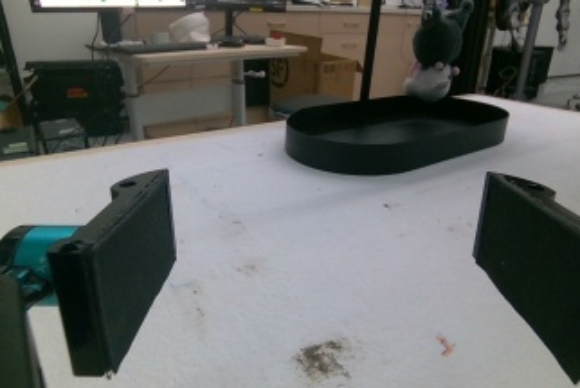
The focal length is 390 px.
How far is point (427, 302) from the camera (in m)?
0.20
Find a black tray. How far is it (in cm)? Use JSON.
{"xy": [341, 145], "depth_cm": 35.5}
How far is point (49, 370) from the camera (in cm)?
15.8
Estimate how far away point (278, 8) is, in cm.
200.2
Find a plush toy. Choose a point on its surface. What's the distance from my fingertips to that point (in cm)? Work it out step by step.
Where the fingertips would meet: pixel (319, 199), depth ≈ 11.4 cm
Plush toy: pixel (438, 33), depth ≈ 46.9 cm
Forward = object depth - fingertip depth = 46.9 - 11.4 = 35.5 cm
Right of the fingertips ≈ 17.3 cm
Down from the fingertips ≈ -17.6 cm
Straight-line distance = sqrt(forward^2 + right^2 + down^2) = sqrt(35.5^2 + 17.3^2 + (-17.6)^2) = 43.2 cm
